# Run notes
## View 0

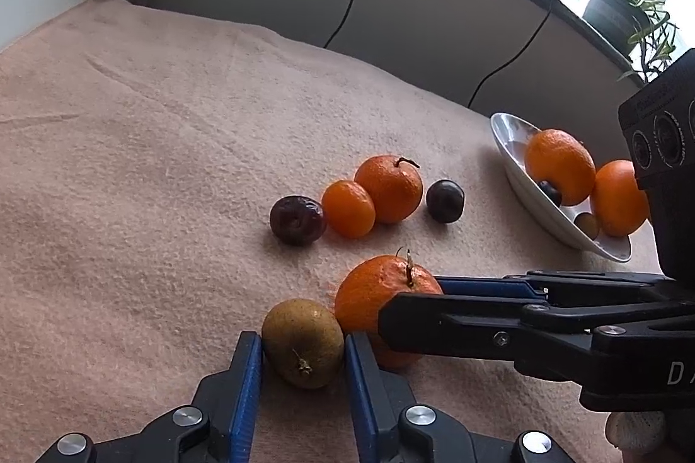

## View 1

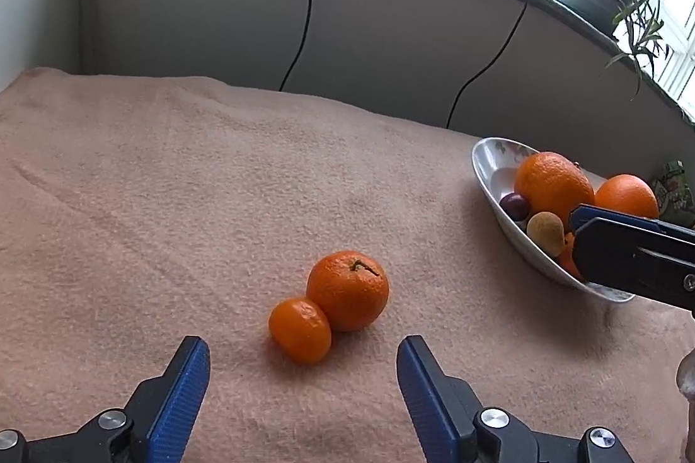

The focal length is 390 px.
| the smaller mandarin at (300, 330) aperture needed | 29 mm |
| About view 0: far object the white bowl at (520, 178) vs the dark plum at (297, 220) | the white bowl |
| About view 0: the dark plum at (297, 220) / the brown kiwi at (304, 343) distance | 61 mm |
